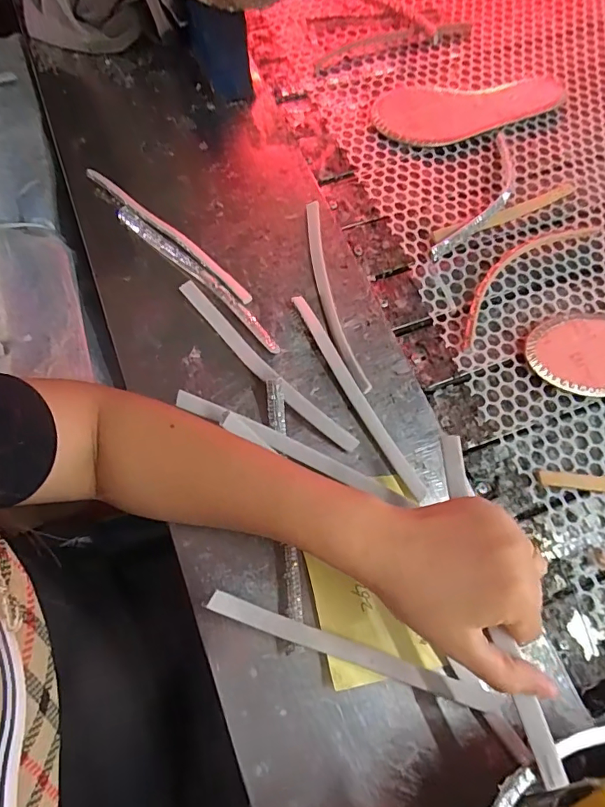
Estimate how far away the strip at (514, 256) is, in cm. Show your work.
Opposite edges: (463, 349), (596, 228)
Real span ≈ 18.3 cm
Apparent span = √((596 - 463)² + (349 - 228)²) = 180 px
Focal length ≈ 480 px
Distance from the camera = focal length · real span / apparent span = 480 · 18.3 / 180 = 48.8 cm
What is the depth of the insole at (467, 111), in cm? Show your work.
Opposite edges: (372, 114), (563, 100)
Real span ≈ 22.4 cm
Apparent span = √((563 - 372)² + (114 - 100)²) = 192 px
Distance from the camera = focal length · real span / apparent span = 480 · 22.4 / 192 = 56.0 cm
